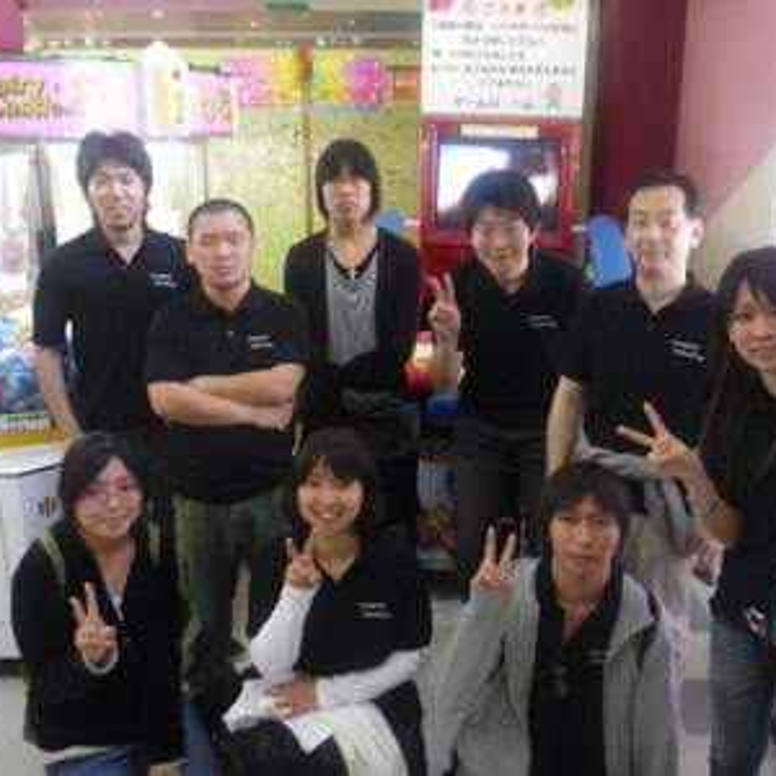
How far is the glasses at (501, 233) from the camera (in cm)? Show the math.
Opposite edges: (470, 233), (531, 231)
Physical span ~ 14.9 cm
Span in pixels = sqrt((531 - 470)**2 + (233 - 231)**2) = 61 px
Focal length ~ 900 px
Distance from the camera = focal length * physical span / span in pixels = 900 * 14.9 / 61 = 219.8 cm
